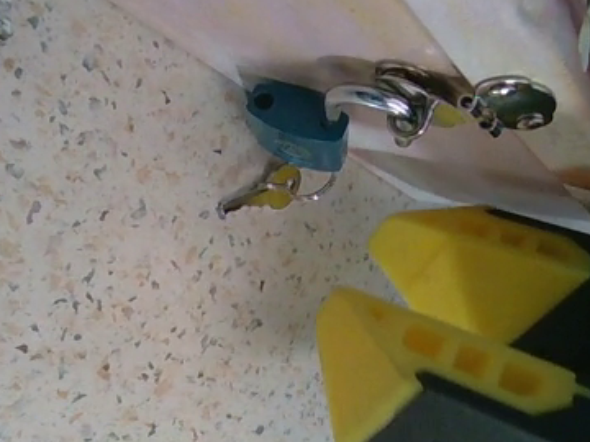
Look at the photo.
please estimate depth for point (479, 436)
13.5cm

Need to know if point (417, 87) is further from the camera than point (151, 292).
nope

what is distance of point (341, 23) to the camera
11.8cm

Can you tell me whether point (27, 285) or point (359, 298) is closer to the camera?
point (27, 285)

How far are point (27, 285) and point (479, 436) from each other?
10.2cm

What depth does the camera see point (207, 272) at?
17.2cm

